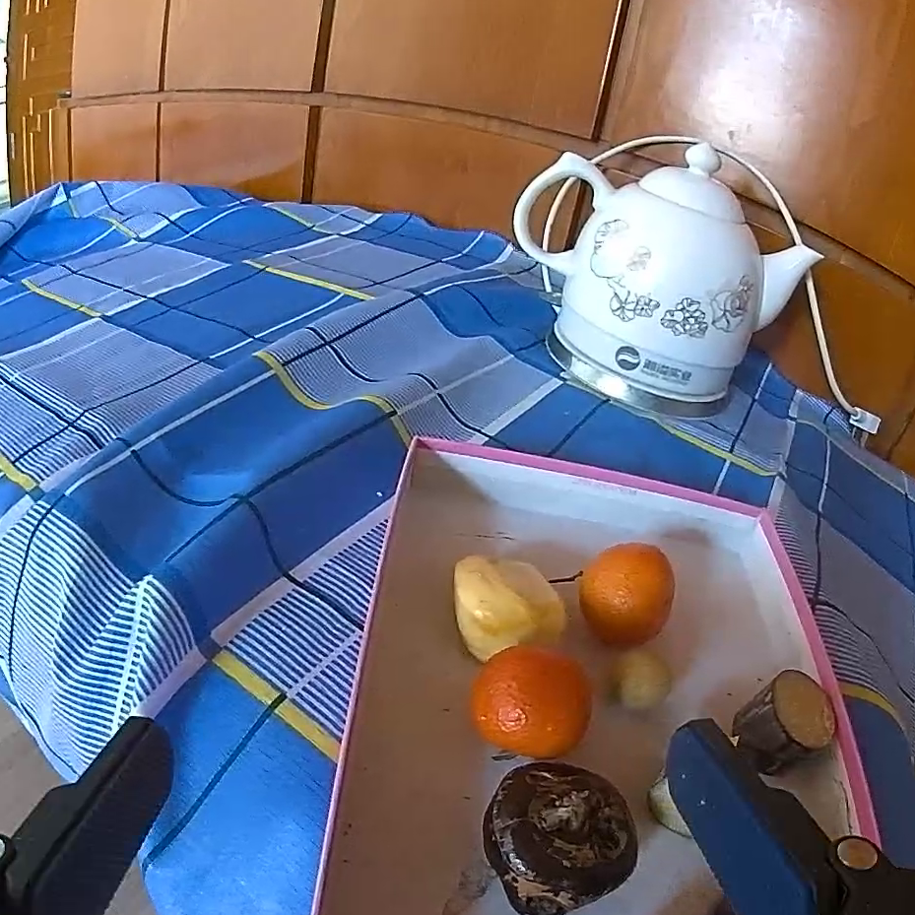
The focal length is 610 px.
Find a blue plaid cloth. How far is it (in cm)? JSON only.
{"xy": [136, 421], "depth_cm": 30.6}
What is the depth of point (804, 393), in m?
0.499
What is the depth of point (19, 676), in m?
0.238
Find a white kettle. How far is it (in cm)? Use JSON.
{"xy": [667, 295], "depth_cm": 35.2}
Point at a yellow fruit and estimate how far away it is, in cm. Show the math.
Position in the image: (508, 603)
Opposite edges: (455, 614), (552, 587)
Size in the image = sqrt((552 - 455)**2 + (614 - 587)**2) = 101 px
Physical size ~ 3.7 cm
Distance from the camera = focal length * physical size / size in the image = 610 * 3.7 / 101 = 22.3 cm
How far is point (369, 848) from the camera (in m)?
0.167
